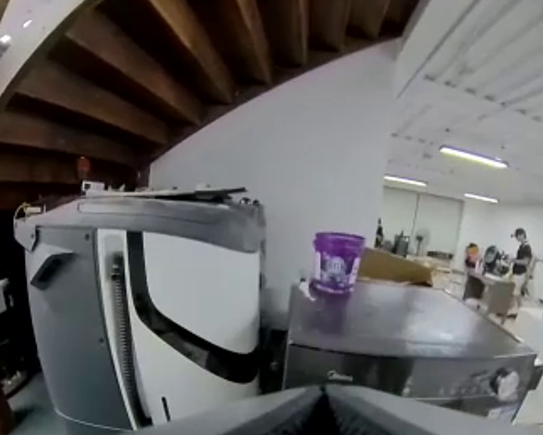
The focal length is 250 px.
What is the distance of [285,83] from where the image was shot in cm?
175.6

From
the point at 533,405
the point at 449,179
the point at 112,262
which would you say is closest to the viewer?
the point at 112,262

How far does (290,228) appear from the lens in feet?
6.045

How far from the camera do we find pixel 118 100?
1.293 m

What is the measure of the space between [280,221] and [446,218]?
194.85 inches

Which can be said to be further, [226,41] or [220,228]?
[226,41]

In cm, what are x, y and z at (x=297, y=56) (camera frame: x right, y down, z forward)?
(14.0, -106.6, 157.7)

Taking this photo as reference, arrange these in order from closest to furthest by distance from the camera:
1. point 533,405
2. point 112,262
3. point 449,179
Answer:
1. point 112,262
2. point 533,405
3. point 449,179

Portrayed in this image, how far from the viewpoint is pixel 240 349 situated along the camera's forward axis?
2.045 feet

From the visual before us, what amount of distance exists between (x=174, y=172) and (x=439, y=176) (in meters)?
4.952

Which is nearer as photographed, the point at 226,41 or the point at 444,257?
the point at 226,41

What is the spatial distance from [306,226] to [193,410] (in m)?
1.433

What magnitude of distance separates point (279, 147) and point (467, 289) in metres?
4.281

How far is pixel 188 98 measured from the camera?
1586mm

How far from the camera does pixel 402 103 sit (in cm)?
286.2

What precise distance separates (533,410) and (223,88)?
11.458ft

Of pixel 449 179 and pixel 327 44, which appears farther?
pixel 449 179

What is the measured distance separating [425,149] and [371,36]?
312.8 centimetres

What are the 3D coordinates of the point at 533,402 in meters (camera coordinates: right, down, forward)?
(2.301, 1.568, 1.129)

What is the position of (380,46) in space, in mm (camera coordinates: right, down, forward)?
(759, -1331, 1678)

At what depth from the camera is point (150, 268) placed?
0.555 metres

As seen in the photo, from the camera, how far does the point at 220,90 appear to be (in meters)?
1.571

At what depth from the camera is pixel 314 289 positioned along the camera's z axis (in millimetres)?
754
